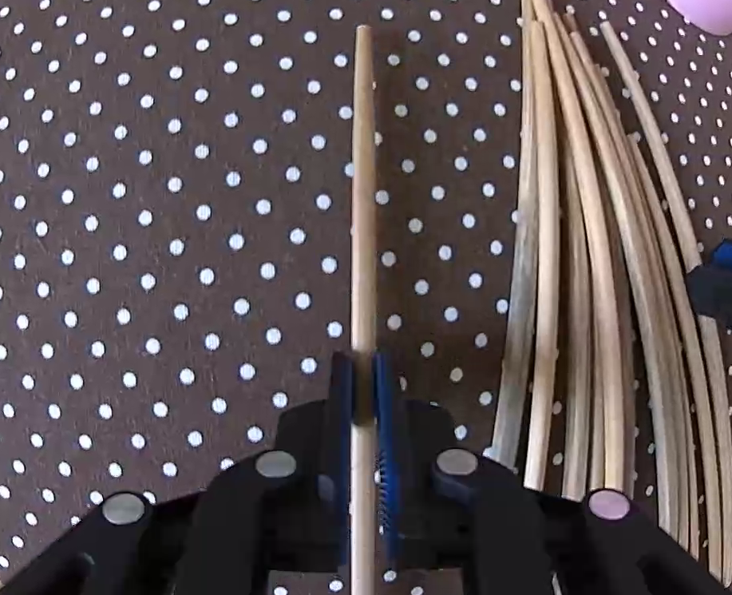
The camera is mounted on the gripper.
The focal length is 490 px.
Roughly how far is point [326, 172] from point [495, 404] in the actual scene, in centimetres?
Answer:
8.0 cm
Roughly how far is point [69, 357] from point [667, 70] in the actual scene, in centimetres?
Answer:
22.8 cm
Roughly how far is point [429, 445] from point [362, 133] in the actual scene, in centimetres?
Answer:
7.9 cm
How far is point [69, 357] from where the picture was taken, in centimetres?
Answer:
11.4 cm
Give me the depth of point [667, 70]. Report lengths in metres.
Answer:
0.151 m
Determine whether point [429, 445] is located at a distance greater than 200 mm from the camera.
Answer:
no
